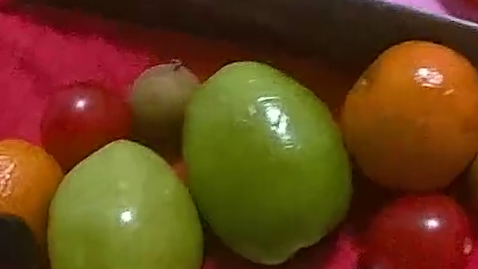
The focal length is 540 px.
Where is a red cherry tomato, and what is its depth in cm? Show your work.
Pixel: (86, 115)
Edge pixels: (42, 143), (122, 96)
Apparent size = √((122 − 42)² + (143 − 96)²) = 93 px
True size ≈ 2.7 cm
Depth = focal length × true size ÷ apparent size = 540 × 2.7 ÷ 93 = 15.7 cm
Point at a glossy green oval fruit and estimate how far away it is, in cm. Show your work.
Pixel: (263, 147)
Edge pixels: (214, 75), (312, 243)
Apparent size = √((312 − 214)² + (243 − 75)²) = 194 px
True size ≈ 5.1 cm
Depth = focal length × true size ÷ apparent size = 540 × 5.1 ÷ 194 = 14.2 cm
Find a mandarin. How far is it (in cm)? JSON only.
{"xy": [414, 115], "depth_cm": 12.4}
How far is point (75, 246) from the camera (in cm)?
12.9
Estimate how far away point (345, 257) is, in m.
0.14
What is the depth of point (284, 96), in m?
0.14
